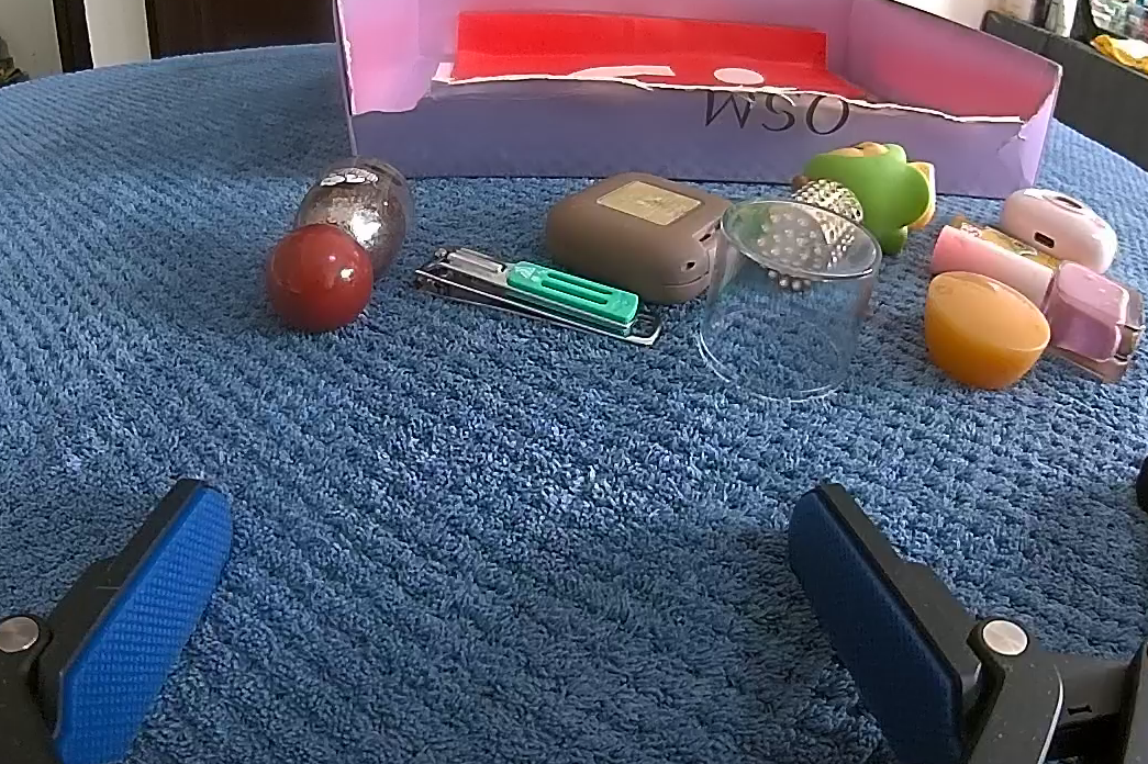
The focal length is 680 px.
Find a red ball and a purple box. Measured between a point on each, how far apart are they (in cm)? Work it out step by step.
Red ball: pixel (320, 273), depth: about 15.4 cm
Purple box: pixel (966, 100), depth: about 30.0 cm
Difference in the image plane: about 31.3 cm
Depth difference = 30.0 - 15.4 = 14.6 cm
Straight-line distance = sqrt(difference in the image plane^2 + depth difference^2) = sqrt(31.3^2 + 14.6^2) = 34.5 cm
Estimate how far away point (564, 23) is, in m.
0.41
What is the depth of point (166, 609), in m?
0.08
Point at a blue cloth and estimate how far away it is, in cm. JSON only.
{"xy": [509, 714], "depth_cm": 8.3}
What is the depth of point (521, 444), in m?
0.13
